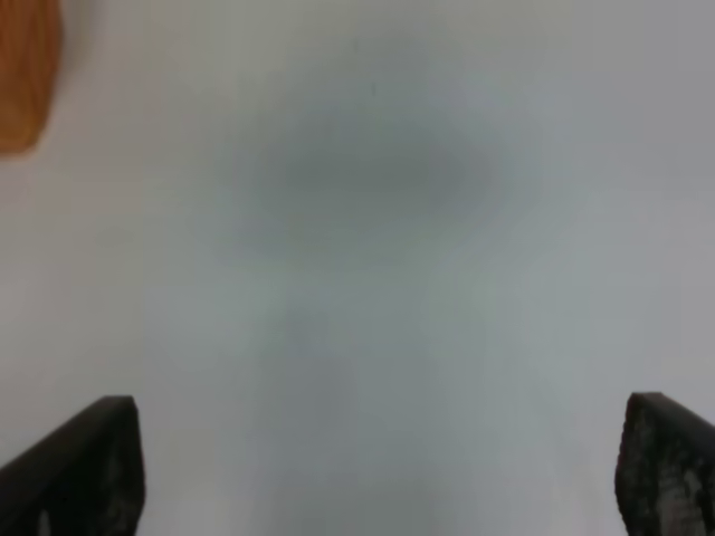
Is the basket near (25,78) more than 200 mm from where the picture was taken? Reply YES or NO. YES
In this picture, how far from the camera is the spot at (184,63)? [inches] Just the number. 17.1
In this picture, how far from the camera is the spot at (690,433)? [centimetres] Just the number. 10.0
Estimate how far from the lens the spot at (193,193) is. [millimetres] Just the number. 401
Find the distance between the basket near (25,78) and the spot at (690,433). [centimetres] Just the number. 41.3
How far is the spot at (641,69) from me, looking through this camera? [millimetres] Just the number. 418
